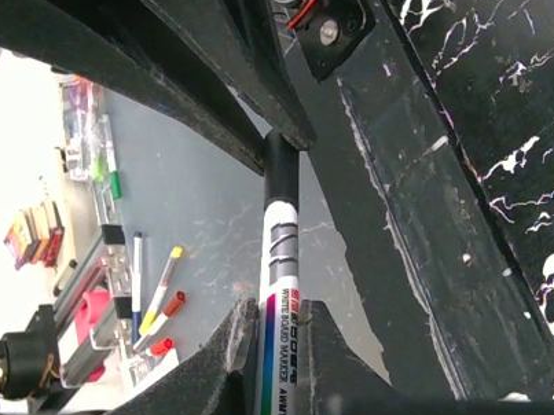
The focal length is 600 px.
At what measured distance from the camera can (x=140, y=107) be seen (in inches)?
31.21

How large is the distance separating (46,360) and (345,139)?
0.702m

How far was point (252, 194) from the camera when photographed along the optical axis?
0.561 metres

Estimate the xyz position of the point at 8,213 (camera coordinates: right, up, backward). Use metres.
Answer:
(-1.017, -0.026, -2.325)

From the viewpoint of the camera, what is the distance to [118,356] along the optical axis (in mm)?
803

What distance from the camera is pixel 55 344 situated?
37.96 inches

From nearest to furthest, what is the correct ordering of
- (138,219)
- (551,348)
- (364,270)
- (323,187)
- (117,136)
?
(551,348) < (364,270) < (323,187) < (138,219) < (117,136)

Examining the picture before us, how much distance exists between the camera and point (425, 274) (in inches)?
15.10

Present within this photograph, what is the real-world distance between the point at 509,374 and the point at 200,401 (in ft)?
0.970

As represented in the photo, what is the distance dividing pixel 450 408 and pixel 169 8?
14.8 centimetres

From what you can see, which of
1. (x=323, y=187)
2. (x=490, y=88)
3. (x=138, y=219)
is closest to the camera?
(x=490, y=88)

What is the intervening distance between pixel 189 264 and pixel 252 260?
0.425 ft

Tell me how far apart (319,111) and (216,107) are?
29.9cm

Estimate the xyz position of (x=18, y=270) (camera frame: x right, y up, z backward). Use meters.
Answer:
(-0.947, -0.232, -2.231)

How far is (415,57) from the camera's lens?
40.7 cm

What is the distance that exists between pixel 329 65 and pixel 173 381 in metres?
0.410

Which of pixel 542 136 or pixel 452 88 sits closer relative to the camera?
pixel 542 136

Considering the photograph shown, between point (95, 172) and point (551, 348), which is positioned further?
point (95, 172)

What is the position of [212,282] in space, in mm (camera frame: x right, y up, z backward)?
(-66, -77, -615)

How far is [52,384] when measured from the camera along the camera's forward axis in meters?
0.938

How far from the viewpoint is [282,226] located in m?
0.170

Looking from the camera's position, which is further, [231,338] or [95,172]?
[95,172]

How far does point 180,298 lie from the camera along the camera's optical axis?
2.172 feet
